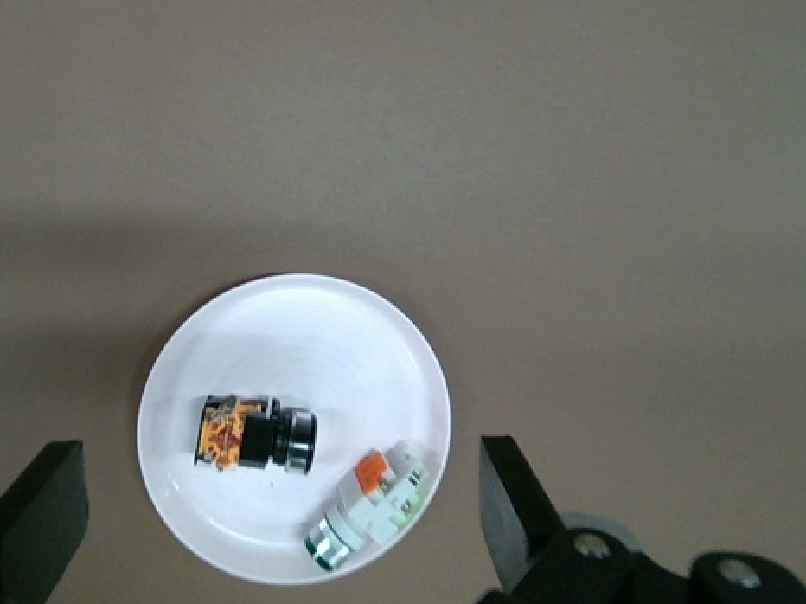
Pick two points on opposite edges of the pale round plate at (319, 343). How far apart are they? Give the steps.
True size ≈ 18.6 cm
Opposite edges: (190, 549), (397, 308)
Apparent size = sqrt((397 - 190)^2 + (549 - 308)^2) = 318 px
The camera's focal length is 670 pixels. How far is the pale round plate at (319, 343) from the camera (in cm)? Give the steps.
Depth = focal length * true size / apparent size = 670 * 18.6 / 318 = 39.2 cm
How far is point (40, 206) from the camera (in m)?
0.387
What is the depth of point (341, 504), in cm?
39.9
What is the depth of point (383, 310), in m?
0.404
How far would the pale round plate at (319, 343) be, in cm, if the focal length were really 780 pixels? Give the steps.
Depth = focal length * true size / apparent size = 780 * 18.6 / 318 = 45.6 cm
